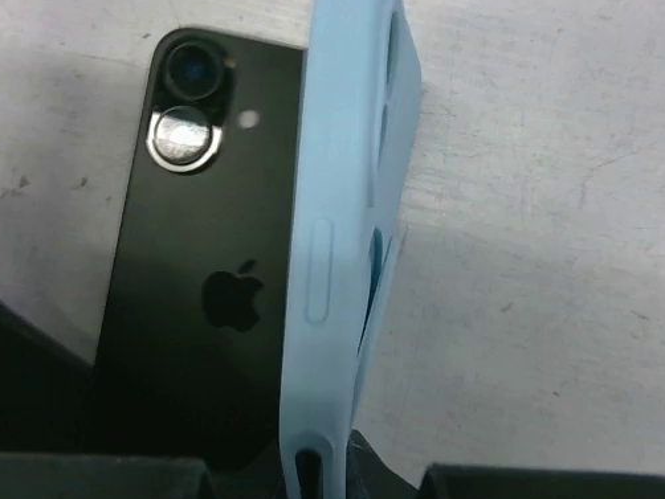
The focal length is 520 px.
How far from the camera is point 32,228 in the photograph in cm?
16.3

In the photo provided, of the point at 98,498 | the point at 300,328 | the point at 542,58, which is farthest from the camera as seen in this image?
the point at 542,58

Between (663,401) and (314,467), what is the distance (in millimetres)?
110

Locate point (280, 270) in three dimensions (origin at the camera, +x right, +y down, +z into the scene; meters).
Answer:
(-0.015, 0.006, 0.146)

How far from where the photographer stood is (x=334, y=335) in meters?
0.080

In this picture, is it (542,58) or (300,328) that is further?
(542,58)

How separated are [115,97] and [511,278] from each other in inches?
5.07

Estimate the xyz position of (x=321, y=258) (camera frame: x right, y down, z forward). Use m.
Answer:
(-0.002, 0.001, 0.080)

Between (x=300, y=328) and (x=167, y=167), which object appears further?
(x=167, y=167)

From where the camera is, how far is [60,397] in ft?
0.476

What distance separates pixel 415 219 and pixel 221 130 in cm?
5.9

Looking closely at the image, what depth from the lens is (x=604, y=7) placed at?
139 millimetres

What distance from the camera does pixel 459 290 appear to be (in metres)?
0.148

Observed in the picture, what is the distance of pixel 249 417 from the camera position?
0.506 ft

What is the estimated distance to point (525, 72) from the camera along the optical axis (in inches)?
5.62

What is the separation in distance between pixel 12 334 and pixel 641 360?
0.561ft

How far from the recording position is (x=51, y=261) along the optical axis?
0.535ft

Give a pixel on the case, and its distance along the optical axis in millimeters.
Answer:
(337, 277), 80 millimeters
